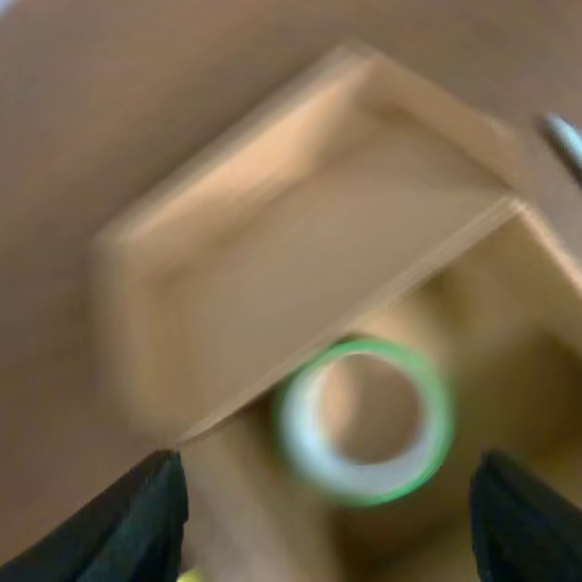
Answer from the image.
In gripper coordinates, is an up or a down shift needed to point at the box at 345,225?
Down
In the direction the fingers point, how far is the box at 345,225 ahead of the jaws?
About 0.201 m
